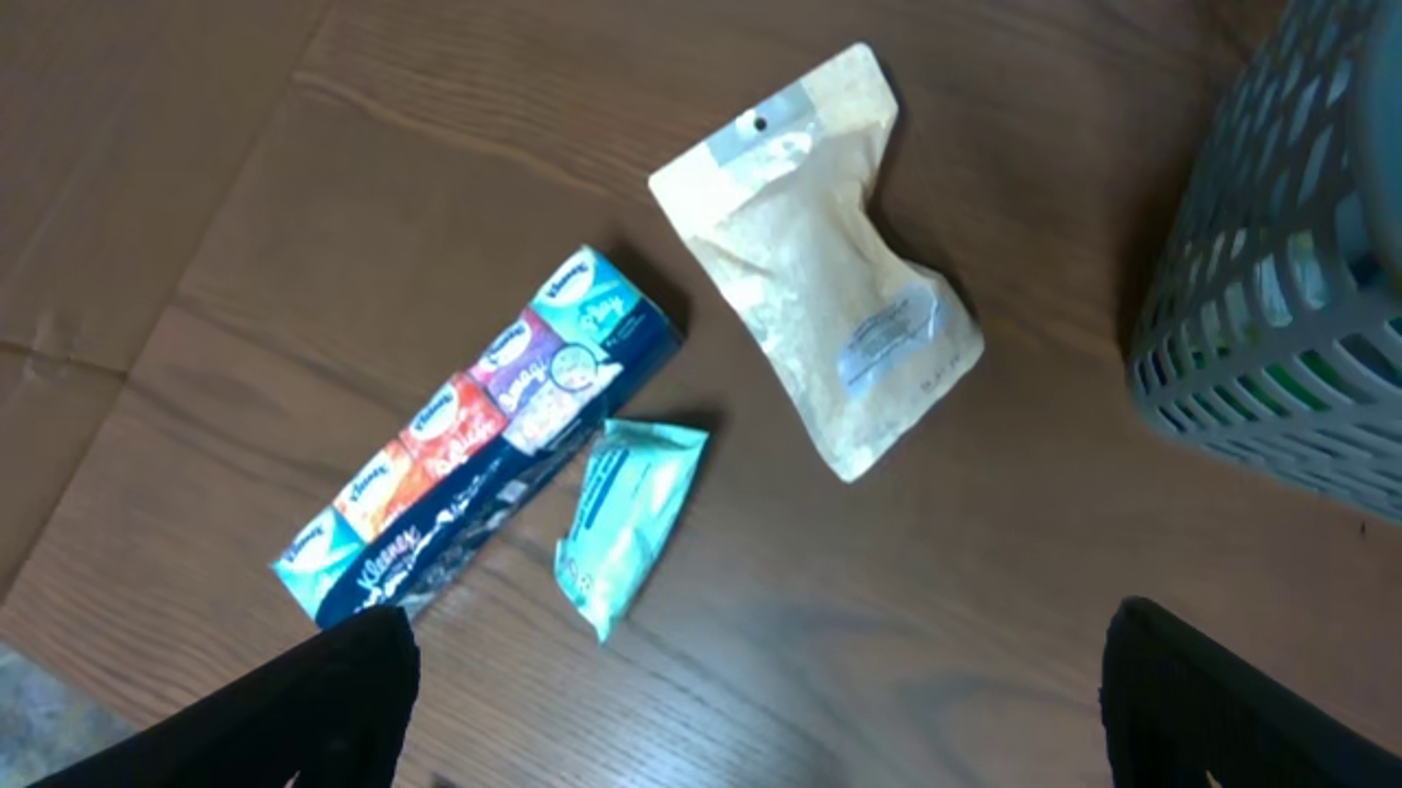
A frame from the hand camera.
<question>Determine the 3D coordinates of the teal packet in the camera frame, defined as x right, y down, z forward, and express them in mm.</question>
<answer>(-34, 35, 395)</answer>
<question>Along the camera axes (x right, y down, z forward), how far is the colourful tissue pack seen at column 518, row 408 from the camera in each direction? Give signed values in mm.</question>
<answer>(-106, 8, 402)</answer>
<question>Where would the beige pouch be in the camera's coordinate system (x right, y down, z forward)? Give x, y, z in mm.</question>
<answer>(83, -44, 397)</answer>
